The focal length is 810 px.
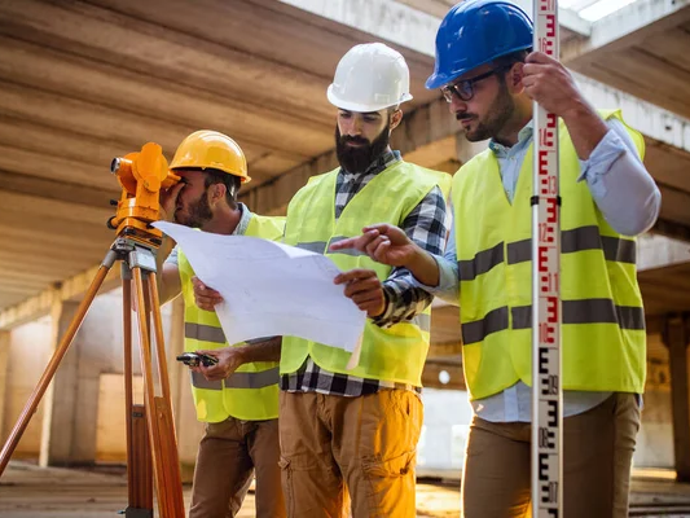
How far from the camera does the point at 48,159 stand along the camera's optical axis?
32.6 feet

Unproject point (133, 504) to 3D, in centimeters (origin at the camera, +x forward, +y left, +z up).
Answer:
(254, 66, -77)

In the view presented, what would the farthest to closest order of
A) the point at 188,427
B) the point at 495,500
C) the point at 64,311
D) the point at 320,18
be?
the point at 64,311
the point at 188,427
the point at 320,18
the point at 495,500

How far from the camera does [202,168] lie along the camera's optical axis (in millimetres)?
3376

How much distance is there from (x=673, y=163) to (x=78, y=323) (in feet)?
27.9

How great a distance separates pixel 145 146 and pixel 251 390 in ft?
3.18

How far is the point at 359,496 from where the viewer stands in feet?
7.15

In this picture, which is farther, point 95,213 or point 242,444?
point 95,213

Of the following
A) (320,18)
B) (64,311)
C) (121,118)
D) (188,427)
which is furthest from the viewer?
(64,311)

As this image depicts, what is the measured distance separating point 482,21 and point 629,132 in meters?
0.51

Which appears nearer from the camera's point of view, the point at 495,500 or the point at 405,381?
the point at 495,500

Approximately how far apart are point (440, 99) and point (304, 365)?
5.84m

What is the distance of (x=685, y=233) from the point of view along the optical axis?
13.0 metres

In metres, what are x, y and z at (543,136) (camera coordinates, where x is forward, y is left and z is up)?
(1.61, -0.39, 0.24)

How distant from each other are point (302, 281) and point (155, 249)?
2.62 ft

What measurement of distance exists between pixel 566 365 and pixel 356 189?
3.30 feet

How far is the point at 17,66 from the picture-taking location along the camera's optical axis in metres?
7.33

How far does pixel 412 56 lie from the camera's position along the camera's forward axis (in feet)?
22.5

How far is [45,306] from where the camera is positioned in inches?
741

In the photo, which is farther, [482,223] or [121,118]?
[121,118]

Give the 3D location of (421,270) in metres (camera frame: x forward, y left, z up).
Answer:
(2.04, -0.19, -0.03)

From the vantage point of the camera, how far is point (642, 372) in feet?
5.92

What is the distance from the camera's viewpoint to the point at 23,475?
1282cm
